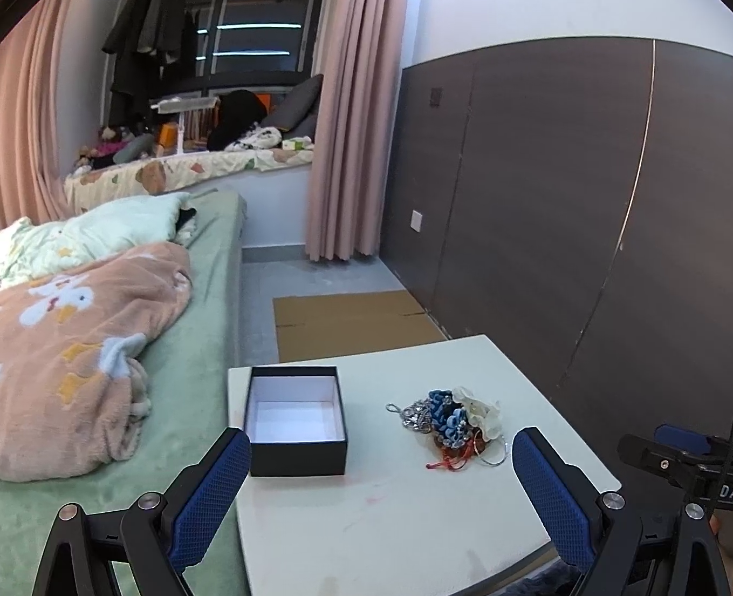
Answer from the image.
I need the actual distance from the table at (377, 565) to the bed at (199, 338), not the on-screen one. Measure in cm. ~44 cm
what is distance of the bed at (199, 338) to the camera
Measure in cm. ~51 cm
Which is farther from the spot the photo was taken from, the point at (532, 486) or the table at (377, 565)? the table at (377, 565)
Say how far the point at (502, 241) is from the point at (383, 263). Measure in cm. ~106 cm
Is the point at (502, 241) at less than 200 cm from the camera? yes
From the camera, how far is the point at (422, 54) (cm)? ~144 cm
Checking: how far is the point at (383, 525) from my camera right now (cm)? ~27 cm
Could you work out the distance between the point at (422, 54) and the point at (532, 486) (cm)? ~197 cm
